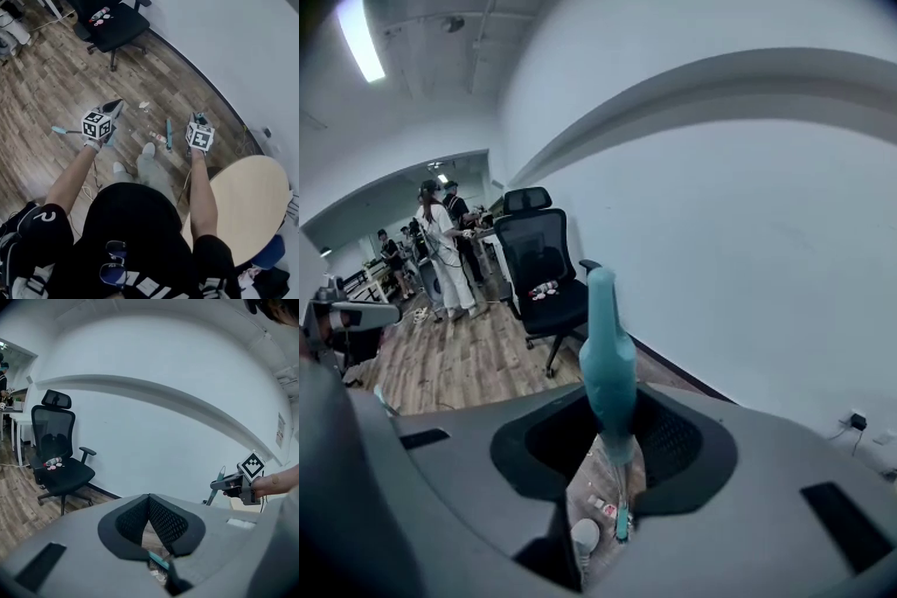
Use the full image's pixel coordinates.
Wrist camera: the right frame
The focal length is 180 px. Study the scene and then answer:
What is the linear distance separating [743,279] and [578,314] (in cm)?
86.1

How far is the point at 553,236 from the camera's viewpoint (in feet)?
4.216

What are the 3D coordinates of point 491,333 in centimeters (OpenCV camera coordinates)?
(-109.2, 34.6, 166.5)

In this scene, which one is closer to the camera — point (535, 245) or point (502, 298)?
point (502, 298)

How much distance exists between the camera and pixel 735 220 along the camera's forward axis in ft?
1.544

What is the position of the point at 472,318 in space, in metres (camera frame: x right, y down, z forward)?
(-1.542, 0.232, 1.951)

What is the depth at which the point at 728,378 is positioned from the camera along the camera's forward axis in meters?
0.718

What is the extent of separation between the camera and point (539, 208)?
3.991ft

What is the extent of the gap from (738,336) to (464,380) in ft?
6.057

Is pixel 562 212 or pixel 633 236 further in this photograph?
pixel 562 212

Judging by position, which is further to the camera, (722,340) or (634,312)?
(634,312)

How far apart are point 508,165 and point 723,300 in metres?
2.815

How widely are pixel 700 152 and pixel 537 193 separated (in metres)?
1.095

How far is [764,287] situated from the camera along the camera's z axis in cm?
46.2

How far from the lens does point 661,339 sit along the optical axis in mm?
1051

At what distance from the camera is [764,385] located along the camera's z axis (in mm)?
549

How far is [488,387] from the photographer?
1.127m
